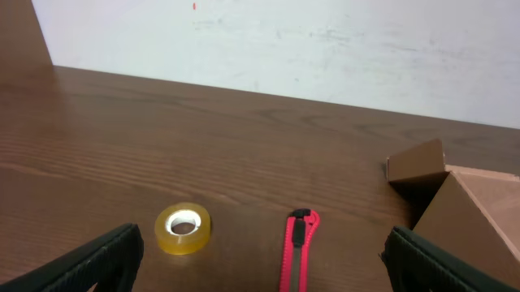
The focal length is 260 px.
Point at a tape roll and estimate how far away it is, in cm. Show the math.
Location: (175, 243)
Edge pixels: (154, 228), (210, 228)
Apparent size = 210 − 154 = 56 px
Real size ≈ 5.6 cm
Depth = focal length × real size ÷ apparent size = 260 × 5.6 ÷ 56 = 26.0 cm
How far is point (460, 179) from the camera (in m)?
0.248
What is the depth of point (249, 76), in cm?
59.5
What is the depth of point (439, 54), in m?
0.516
